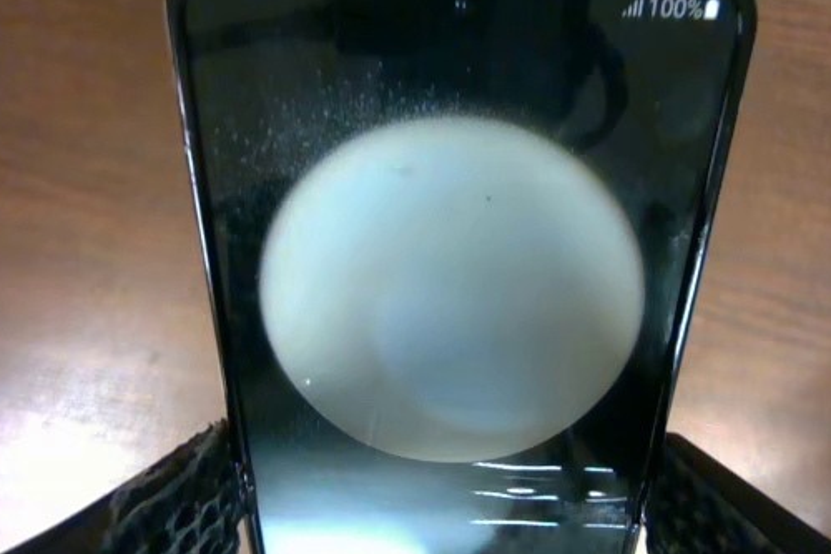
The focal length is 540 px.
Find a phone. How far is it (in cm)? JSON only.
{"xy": [544, 493], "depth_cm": 9.1}
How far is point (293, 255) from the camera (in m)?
0.076
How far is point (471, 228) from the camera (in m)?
0.075
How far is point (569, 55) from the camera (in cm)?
6.8
